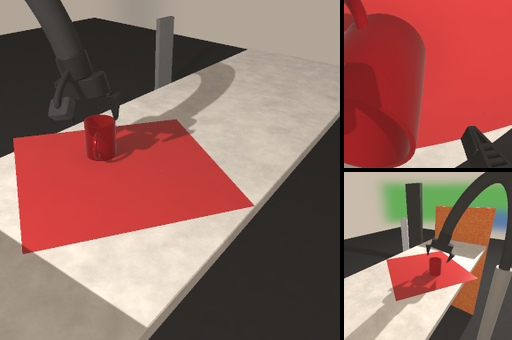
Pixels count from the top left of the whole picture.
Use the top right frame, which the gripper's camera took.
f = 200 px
The point at x=447, y=66 sits deeper in the scene than the mug seen at x=366, y=78, by 3.4 inches.
Of the pair the point at x=487, y=75 and the point at x=386, y=2, the one farther out is the point at x=487, y=75.
Between the point at x=353, y=124 and the point at x=388, y=74, the object deeper in the scene is the point at x=353, y=124.
The point at x=445, y=103 is more remote from the camera than the point at x=369, y=115 by 1.8 inches.
